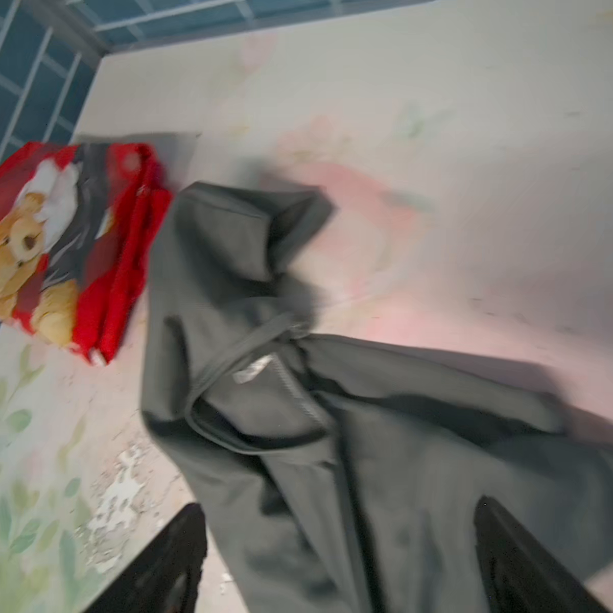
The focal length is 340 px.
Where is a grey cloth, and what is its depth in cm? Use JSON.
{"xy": [342, 448], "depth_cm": 23.1}
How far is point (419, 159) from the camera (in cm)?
27.6
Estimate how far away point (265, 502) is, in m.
0.24
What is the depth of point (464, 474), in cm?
18.5
